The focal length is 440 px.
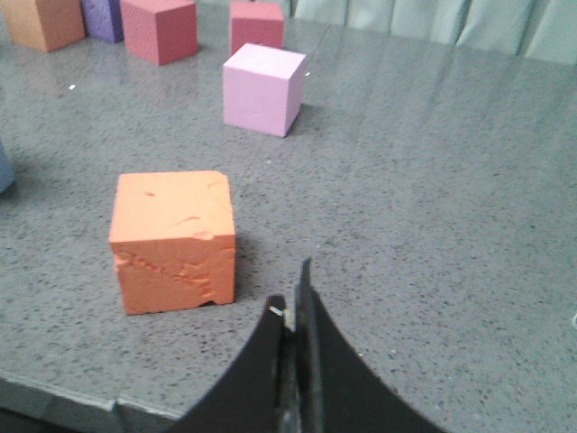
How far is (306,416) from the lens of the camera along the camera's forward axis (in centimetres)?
8.3

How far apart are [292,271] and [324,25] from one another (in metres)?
0.521

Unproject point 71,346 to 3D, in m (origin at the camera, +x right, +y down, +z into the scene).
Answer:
(-0.116, 0.076, 0.243)

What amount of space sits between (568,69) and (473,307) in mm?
530

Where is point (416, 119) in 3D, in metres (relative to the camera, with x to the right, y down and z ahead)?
(0.143, -0.094, 0.486)

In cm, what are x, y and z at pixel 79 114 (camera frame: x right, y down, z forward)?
(-19.8, -8.8, 43.0)

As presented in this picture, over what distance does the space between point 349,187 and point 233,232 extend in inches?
6.52

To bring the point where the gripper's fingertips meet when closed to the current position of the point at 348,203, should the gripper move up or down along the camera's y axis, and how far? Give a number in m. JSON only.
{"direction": "up", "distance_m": 0.034}

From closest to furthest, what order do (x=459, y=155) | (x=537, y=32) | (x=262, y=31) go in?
(x=459, y=155)
(x=262, y=31)
(x=537, y=32)

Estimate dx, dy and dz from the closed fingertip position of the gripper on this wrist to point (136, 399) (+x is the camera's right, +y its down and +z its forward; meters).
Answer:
(-0.078, 0.065, 0.107)

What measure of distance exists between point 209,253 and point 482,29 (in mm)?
608

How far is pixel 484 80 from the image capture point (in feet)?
1.925

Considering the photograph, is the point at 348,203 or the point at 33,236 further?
the point at 348,203

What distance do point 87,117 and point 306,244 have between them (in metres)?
0.256

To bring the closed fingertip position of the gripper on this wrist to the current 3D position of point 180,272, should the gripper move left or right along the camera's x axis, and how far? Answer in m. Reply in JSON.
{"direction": "left", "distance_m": 0.061}

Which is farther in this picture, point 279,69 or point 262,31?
point 262,31

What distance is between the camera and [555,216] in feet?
1.225

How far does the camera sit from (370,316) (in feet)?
0.905

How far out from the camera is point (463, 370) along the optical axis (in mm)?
253

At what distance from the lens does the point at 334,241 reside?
12.78 inches

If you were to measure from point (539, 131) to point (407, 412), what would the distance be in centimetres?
51.0

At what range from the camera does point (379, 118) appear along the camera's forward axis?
47.9 cm

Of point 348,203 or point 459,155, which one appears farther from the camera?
point 459,155

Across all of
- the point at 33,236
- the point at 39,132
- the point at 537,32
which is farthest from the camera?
the point at 537,32

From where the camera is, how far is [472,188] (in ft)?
1.289

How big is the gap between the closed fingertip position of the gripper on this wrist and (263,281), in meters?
0.174

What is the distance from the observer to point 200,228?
23.7cm
